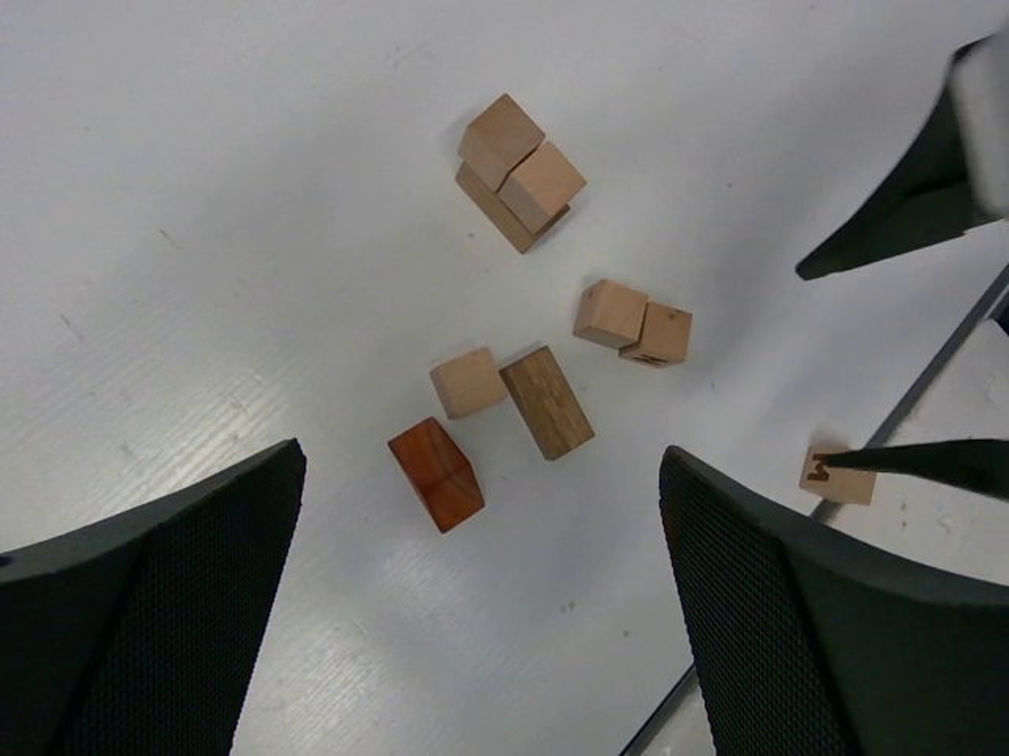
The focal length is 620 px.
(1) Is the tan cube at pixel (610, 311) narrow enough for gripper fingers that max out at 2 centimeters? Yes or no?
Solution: no
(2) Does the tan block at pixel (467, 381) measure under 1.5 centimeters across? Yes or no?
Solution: no
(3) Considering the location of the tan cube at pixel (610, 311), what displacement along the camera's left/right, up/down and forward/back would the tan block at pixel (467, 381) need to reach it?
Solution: 8.0 centimeters to the right, 4.0 centimeters up and 2.6 centimeters forward
